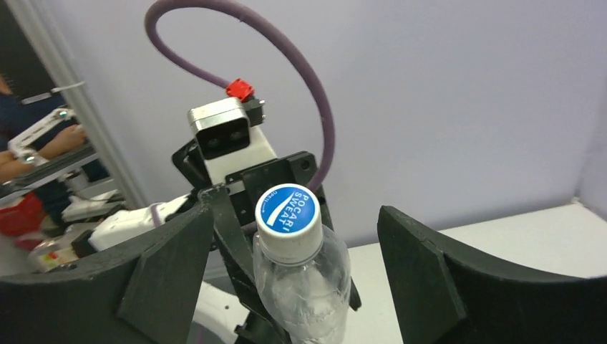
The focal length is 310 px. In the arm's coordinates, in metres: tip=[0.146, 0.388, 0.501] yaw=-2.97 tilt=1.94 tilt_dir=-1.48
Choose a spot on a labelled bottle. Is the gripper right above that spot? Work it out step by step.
Labelled bottle: pixel (300, 252)
Going straight down, the gripper lands at: (295, 209)
Error right in the image ≈ 0.000 m
Error up in the image ≈ -0.015 m
Image right, in the arm's axes = (cos(yaw), sin(yaw)) = (cos(-2.97), sin(-2.97)) = (-0.985, -0.171)
Image up, in the arm's axes = (-sin(yaw), cos(yaw)) = (0.171, -0.985)
Move = error right × image right + error up × image up = 0.000 × (-0.985, -0.171) + (-0.015) × (0.171, -0.985) = (-0.003, 0.015) m
Goal = tip + move = (0.146, 0.388) + (-0.003, 0.015) = (0.143, 0.403) m
Length of the move = √((-0.003)² + 0.015²) = 0.015 m
Lined up (within 0.02 m)? 0.015 < 0.02, so yes
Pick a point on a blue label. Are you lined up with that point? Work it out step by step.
Blue label: pixel (287, 206)
Going straight down, the gripper lands at: (295, 209)
Error right in the image ≈ -0.001 m
Error up in the image ≈ -0.007 m
Image right, in the arm's axes = (cos(yaw), sin(yaw)) = (cos(-2.97), sin(-2.97)) = (-0.985, -0.171)
Image up, in the arm's axes = (-sin(yaw), cos(yaw)) = (0.171, -0.985)
Move = error right × image right + error up × image up = -0.001 × (-0.985, -0.171) + (-0.007) × (0.171, -0.985) = (0.000, 0.007) m
Goal = tip + move = (0.146, 0.388) + (0.000, 0.007) = (0.146, 0.395) m
Length of the move = √(0.000² + 0.007²) = 0.007 m
Lined up (within 0.02 m)? 0.007 < 0.02, so yes
